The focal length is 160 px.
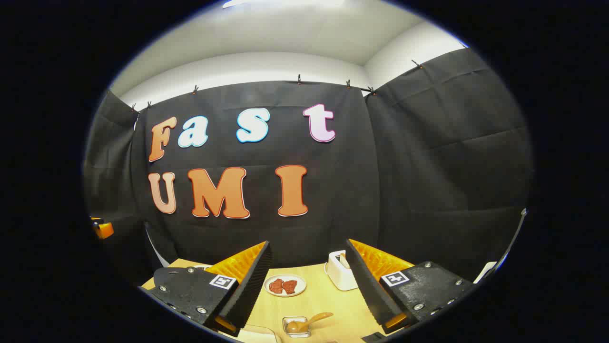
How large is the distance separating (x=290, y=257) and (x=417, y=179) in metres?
0.889

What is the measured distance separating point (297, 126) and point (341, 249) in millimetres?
906

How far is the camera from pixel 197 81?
803mm

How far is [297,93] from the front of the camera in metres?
0.870

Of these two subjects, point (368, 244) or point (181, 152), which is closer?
point (181, 152)

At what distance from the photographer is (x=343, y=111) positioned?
0.933m

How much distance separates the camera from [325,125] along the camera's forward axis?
0.885 m

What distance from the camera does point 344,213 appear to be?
2.860ft

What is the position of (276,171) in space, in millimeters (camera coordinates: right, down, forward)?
(-153, -23, 808)

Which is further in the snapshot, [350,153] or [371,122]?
[371,122]

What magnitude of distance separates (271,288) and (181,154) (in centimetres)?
96.5

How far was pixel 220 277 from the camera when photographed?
6.5cm

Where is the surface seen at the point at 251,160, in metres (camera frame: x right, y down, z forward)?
(-0.289, -0.087, 0.782)

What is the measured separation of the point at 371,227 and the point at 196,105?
1.497 meters

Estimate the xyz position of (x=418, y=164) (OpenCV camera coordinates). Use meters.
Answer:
(0.622, -0.068, 0.667)

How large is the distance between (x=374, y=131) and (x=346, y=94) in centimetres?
37.4

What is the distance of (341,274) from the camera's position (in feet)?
1.534

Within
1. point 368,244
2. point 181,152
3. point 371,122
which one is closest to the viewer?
point 181,152

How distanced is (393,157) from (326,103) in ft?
1.949

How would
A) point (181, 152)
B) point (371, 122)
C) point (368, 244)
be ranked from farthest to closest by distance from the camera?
point (371, 122) → point (368, 244) → point (181, 152)

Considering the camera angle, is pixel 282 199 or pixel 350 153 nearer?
pixel 282 199

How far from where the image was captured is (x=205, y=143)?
0.725m

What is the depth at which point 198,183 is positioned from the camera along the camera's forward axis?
0.697 meters
